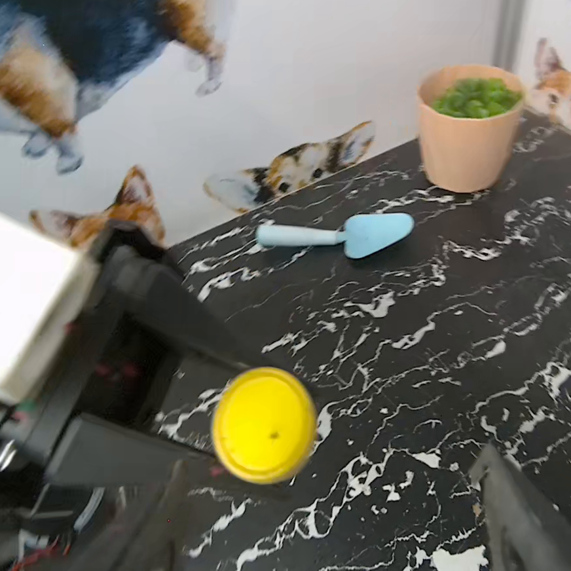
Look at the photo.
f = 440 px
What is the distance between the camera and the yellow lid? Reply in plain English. Roughly 13.6 cm.
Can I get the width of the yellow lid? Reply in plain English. About 3.3 cm.
